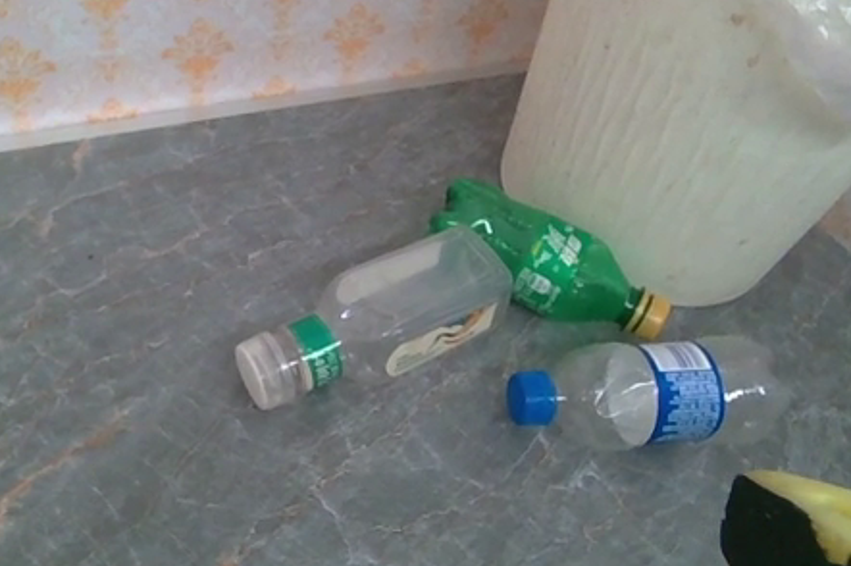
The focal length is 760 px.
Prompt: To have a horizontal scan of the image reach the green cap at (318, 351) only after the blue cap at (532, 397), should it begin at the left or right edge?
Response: right

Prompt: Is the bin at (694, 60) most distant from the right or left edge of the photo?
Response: left

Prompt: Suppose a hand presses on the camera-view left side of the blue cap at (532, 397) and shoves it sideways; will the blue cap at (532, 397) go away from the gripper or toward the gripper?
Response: away from the gripper

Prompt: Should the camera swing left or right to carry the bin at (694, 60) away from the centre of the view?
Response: left

